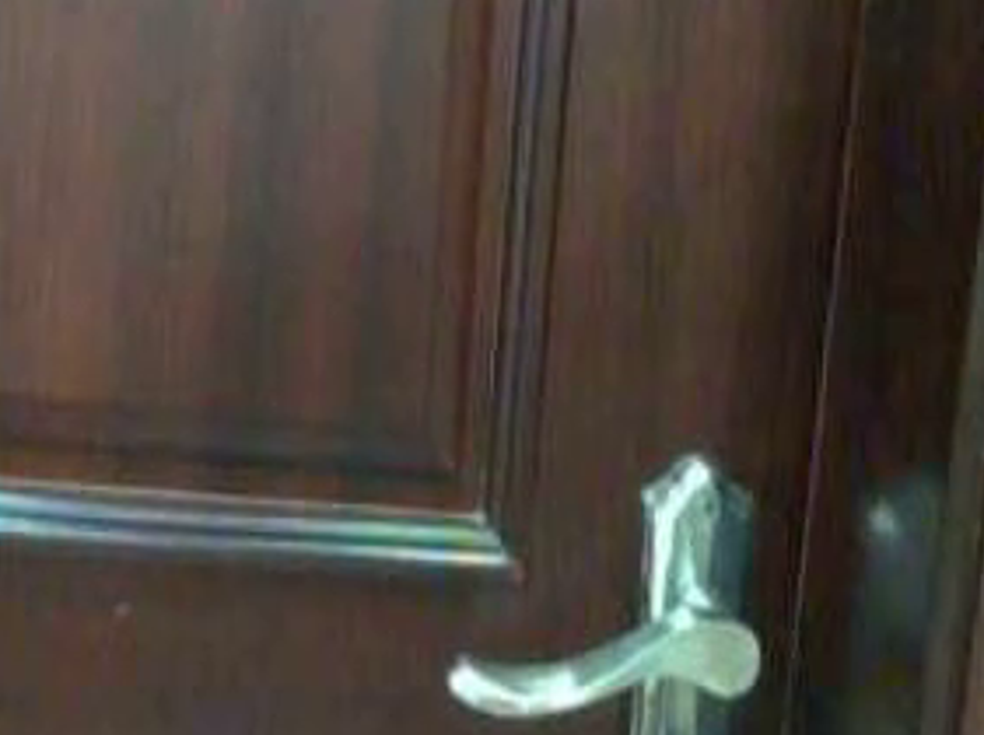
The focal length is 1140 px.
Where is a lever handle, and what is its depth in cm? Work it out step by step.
Position in the image: (698, 649)
Endpoints: (449, 676), (759, 649)
Apparent size = √((759 − 449)² + (676 − 649)²) = 311 px
True size ≈ 11.3 cm
Distance = focal length × true size ÷ apparent size = 1140 × 11.3 ÷ 311 = 41.4 cm
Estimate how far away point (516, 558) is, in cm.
44.9
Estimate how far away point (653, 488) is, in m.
0.45
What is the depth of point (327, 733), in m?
0.46
